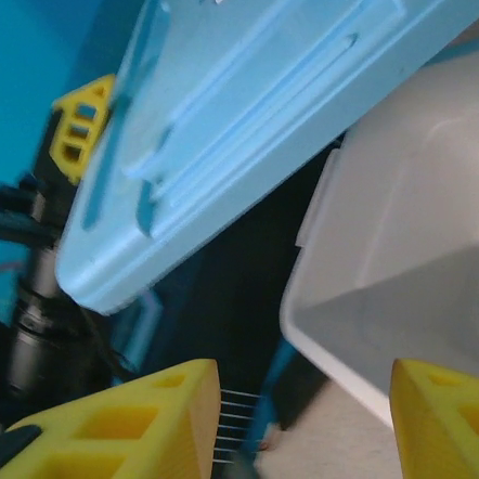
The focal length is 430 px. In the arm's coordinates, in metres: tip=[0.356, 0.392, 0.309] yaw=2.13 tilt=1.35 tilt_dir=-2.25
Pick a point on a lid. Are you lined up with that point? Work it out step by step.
Lid: pixel (254, 78)
Where the gripper would land if lowered vertically: right of the picture
Gap right in the picture: about 0.007 m, after correcting for the viewing angle (in raw pixels, the point is left of the landing spot)
Gap up in the picture: about 0.092 m
Picture right, in the arm's axes = (cos(yaw), sin(yaw)) = (cos(2.13), sin(2.13)) = (-0.531, 0.848)
Picture up, in the arm's axes = (-sin(yaw), cos(yaw)) = (-0.848, -0.531)
Move = gap right * picture right + gap up * picture up = 0.007 * (-0.531, 0.848) + 0.092 * (-0.848, -0.531) = (-0.082, -0.043) m
Goal = tip + move = (0.356, 0.392) + (-0.082, -0.043) = (0.274, 0.349) m
Distance to move = sqrt((-0.082)^2 + (-0.043)^2) = 0.093 m
Lined up (within 0.02 m)? 0.093 >= 0.02, so no
